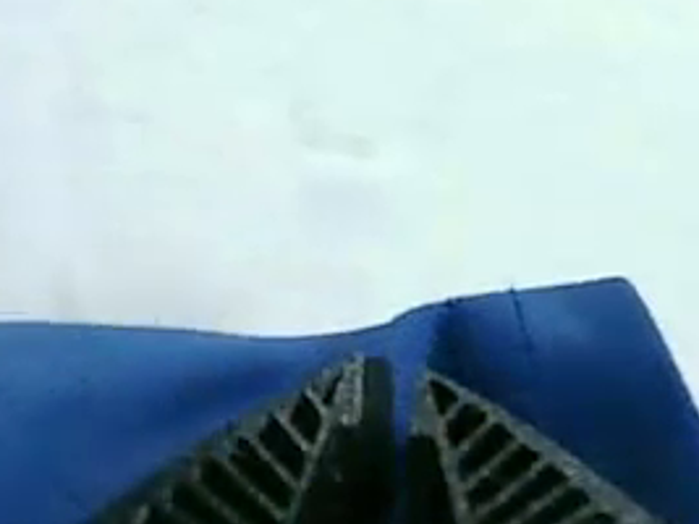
1. Camera-to-pixel (234, 48) range?
0.223 m.
2. Which is closer to where the photo was taken from, pixel (119, 231) or pixel (637, 64)?
Pixel (119, 231).
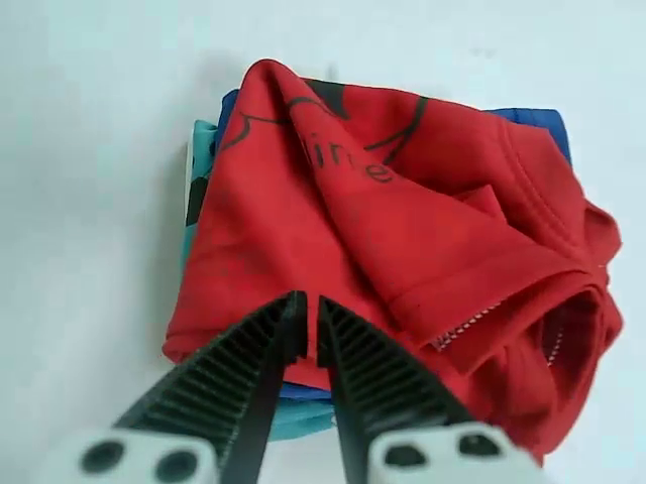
3. Camera-to-pixel (614, 381) range?
0.285 m.
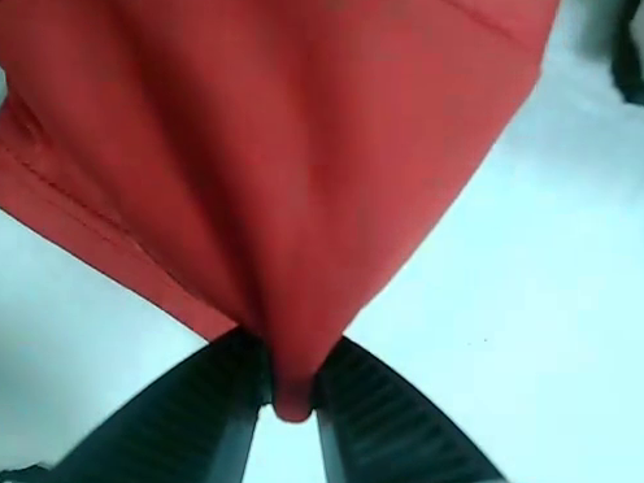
4. Camera-to-pixel (470, 188) range?
0.182 m.
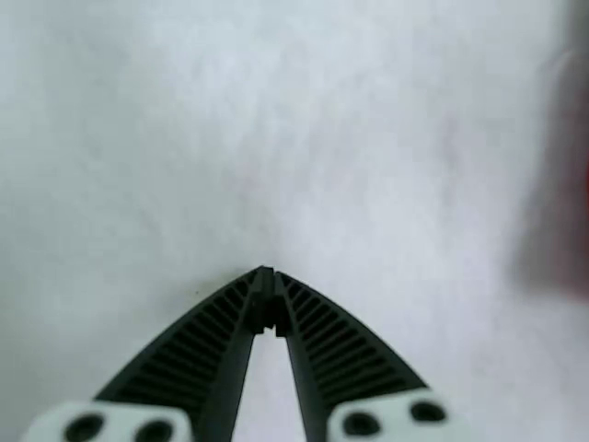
5. Camera-to-bare white table near (277, 139) range?
0.131 m.
